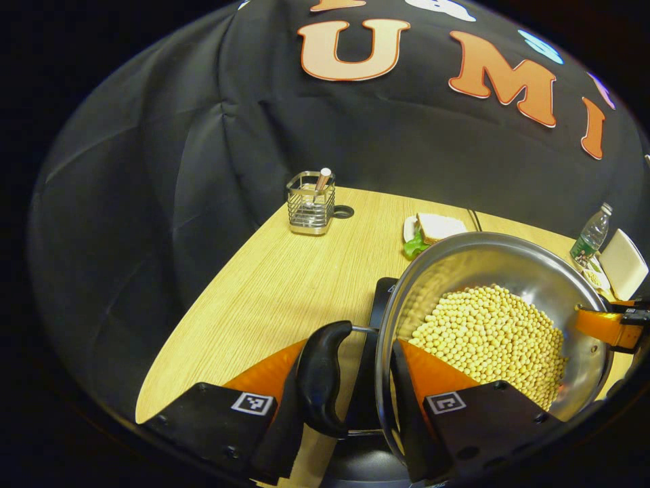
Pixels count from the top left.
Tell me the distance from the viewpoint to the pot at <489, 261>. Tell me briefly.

Approximately 183 millimeters.

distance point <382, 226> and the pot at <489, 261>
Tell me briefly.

Best guess: 277 millimeters.

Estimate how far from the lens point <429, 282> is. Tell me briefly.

Approximately 176 millimeters.

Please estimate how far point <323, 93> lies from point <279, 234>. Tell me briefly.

~433 millimeters

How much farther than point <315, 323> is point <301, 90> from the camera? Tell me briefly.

Depth difference is 185 millimeters.

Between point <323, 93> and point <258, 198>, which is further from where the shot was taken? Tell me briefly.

The more distant is point <258, 198>.

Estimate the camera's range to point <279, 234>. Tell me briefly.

Depth: 413 millimeters.

